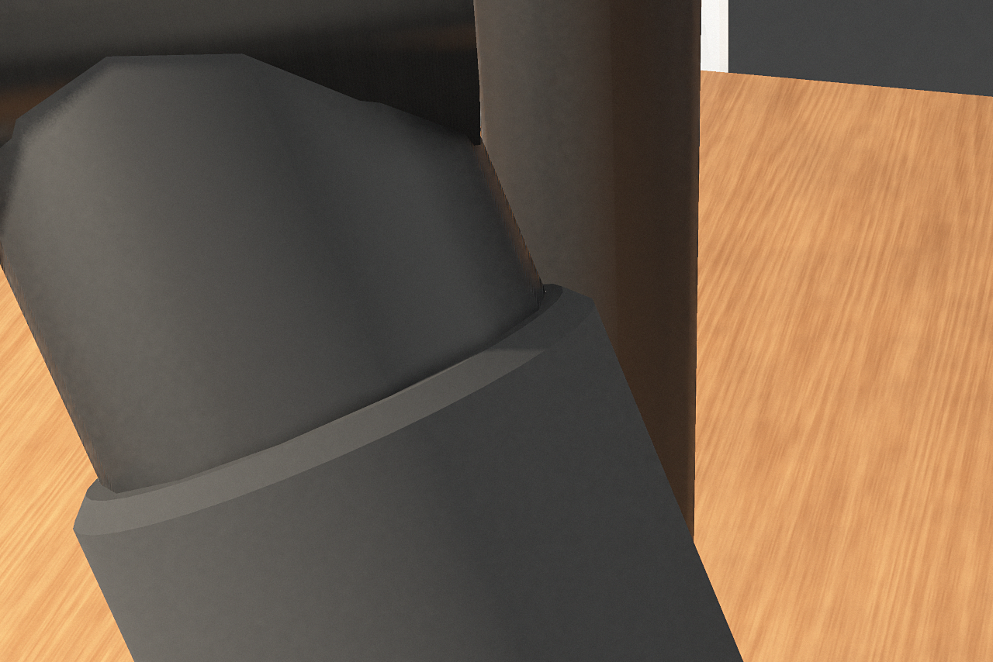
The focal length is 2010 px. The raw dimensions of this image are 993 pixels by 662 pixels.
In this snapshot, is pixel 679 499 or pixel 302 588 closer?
pixel 302 588

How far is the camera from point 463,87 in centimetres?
22.5

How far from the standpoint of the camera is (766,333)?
1.208 metres

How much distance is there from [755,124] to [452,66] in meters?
1.203

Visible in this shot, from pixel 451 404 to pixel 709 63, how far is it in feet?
4.568

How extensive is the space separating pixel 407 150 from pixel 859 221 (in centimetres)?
109.9

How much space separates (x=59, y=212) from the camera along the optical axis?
0.732ft

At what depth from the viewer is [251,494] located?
8.63 inches

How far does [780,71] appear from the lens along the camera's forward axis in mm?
2807

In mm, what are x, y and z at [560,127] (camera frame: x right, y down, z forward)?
(17, -53, 520)

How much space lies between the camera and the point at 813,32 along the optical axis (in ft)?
9.493

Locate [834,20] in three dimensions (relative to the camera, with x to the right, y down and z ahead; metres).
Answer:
(0.490, -0.450, 2.917)

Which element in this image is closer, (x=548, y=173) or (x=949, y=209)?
(x=548, y=173)

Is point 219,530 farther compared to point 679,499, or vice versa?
point 679,499

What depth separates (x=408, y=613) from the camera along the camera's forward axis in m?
0.221

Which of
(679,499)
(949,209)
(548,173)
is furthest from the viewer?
(949,209)

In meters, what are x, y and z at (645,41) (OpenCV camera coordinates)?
(0.038, -0.073, 0.506)

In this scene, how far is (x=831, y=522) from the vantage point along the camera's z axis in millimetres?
1069

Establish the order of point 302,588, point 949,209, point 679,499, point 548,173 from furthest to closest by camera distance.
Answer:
1. point 949,209
2. point 679,499
3. point 548,173
4. point 302,588

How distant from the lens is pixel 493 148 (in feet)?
1.785

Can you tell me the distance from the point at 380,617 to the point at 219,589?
19 millimetres

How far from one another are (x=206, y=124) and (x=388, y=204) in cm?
2.2

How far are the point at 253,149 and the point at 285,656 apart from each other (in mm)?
56
